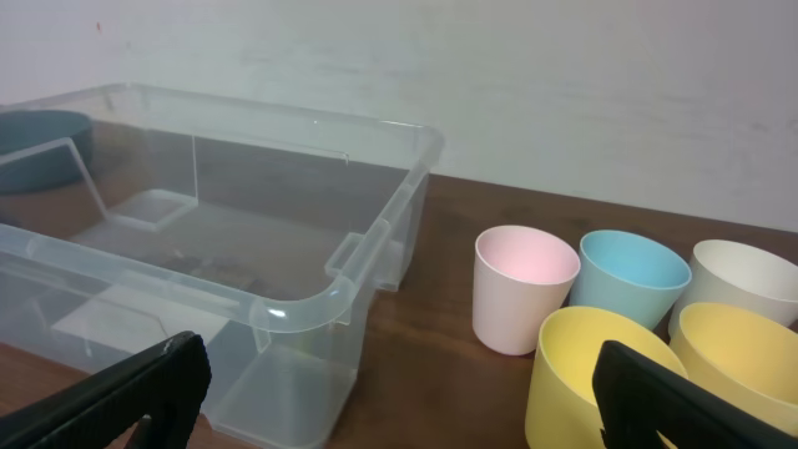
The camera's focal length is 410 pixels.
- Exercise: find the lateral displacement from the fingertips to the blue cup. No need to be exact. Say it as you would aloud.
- Right: nineteen centimetres
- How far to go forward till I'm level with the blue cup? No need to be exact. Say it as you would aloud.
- Twenty-two centimetres
